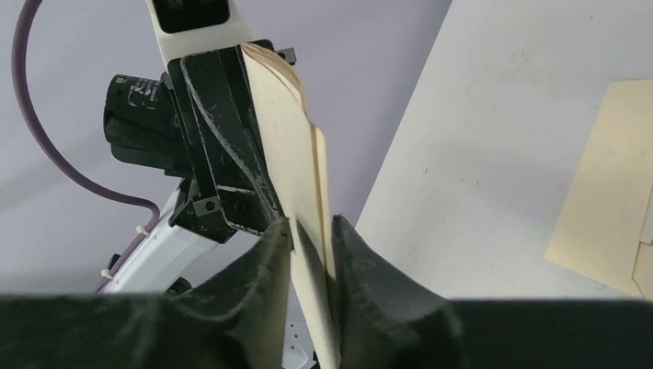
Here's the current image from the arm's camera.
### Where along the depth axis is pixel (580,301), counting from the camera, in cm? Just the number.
3.4

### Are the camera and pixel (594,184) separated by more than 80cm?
no

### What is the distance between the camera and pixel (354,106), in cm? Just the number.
87.0

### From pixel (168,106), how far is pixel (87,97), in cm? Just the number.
54.4

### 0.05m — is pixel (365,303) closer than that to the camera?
no

